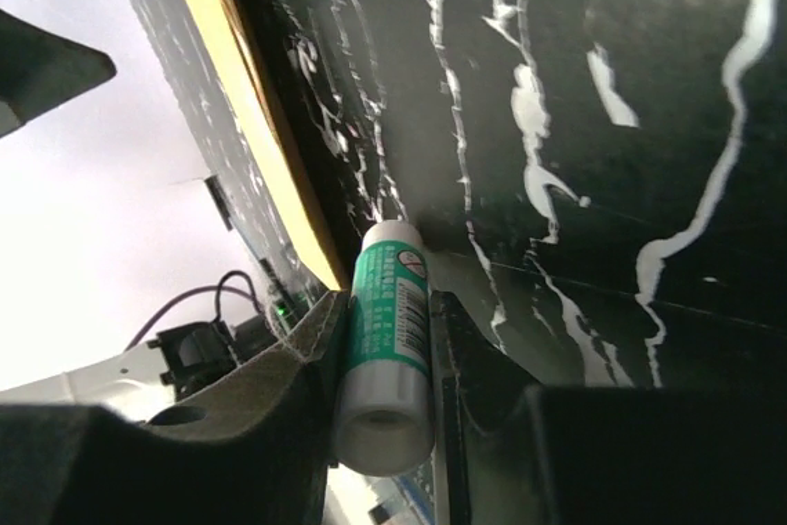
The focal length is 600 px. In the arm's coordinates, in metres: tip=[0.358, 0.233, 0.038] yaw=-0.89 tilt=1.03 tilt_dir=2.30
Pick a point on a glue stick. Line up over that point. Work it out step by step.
Glue stick: pixel (384, 438)
Going straight down, the gripper lands at: (461, 264)
Gap right in the picture ≈ 0.034 m, ignoring height (the point only appears left of the landing spot because of the viewpoint)
Gap up in the picture ≈ 0.017 m, ignoring height (the point only appears below the landing spot because of the viewpoint)
Picture right, in the arm's axes = (cos(yaw), sin(yaw)) = (cos(-0.89), sin(-0.89)) = (0.629, -0.777)
Picture up, in the arm's axes = (-sin(yaw), cos(yaw)) = (0.777, 0.629)
Move = gap right × picture right + gap up × picture up = 0.034 × (0.629, -0.777) + 0.017 × (0.777, 0.629) = (0.035, -0.016) m
New position = tip + move = (0.358, 0.233) + (0.035, -0.016) = (0.393, 0.217) m
Length of the move = √(0.035² + (-0.016)²) = 0.038 m
Lined up before moving (within 0.02 m)? 0.038 ≥ 0.02, so no
